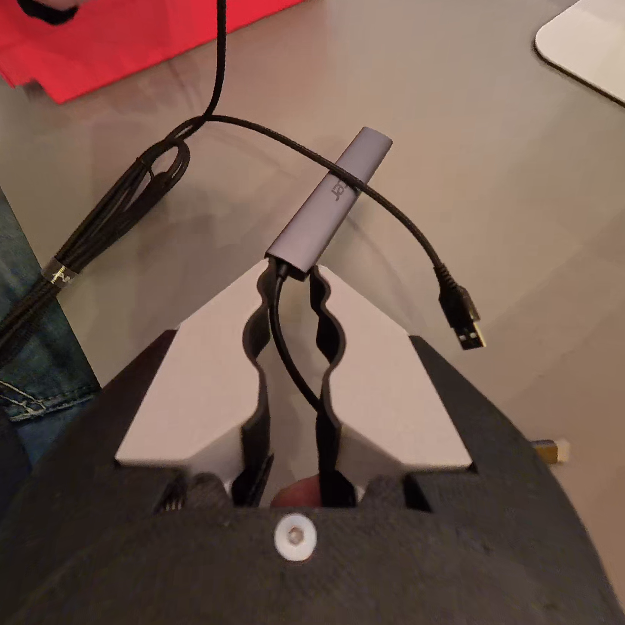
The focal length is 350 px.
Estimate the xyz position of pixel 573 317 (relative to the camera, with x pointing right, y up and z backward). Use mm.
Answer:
(151, -2, -211)

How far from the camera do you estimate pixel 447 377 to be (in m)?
0.084

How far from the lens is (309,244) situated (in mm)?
155

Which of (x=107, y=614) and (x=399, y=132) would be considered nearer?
(x=107, y=614)

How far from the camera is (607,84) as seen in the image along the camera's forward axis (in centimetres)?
26.8

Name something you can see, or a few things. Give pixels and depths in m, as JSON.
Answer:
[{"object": "grey hub", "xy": [329, 199], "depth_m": 0.167}, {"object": "desk", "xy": [462, 87], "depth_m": 0.274}]

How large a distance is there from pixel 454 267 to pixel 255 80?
0.224m

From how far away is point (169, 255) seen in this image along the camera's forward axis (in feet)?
0.741

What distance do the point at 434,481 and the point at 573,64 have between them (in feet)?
1.178

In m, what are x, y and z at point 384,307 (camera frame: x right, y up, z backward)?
(0.043, 0.004, -0.214)

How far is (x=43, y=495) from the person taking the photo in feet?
0.186

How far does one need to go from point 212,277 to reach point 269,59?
0.210 meters

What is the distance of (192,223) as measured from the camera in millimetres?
234

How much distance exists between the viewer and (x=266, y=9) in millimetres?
300

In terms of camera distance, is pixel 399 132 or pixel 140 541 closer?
pixel 140 541

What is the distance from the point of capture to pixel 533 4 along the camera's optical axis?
0.306 metres

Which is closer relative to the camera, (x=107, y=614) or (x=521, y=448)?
(x=107, y=614)

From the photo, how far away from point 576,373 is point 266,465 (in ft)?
0.575
